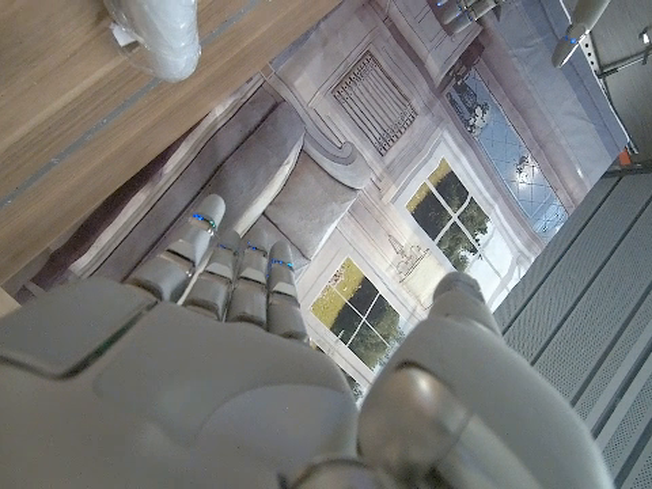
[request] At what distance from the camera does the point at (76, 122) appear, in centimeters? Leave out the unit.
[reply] 28.5
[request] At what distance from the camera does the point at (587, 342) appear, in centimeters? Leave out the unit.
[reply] 145.7
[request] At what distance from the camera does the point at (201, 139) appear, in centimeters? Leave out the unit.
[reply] 60.7
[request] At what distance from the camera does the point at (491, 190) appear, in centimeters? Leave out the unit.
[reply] 90.6
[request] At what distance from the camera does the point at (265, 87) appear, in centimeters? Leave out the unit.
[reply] 65.0
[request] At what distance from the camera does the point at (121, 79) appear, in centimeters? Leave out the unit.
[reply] 28.5
